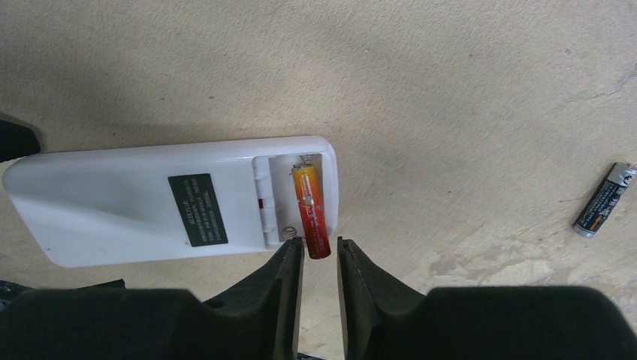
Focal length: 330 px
* **the dark battery seen at (x=600, y=206) left or right of hand:** right
* **gap fingertips the reddish-orange battery seen at (x=303, y=172) (cm):** 3.4
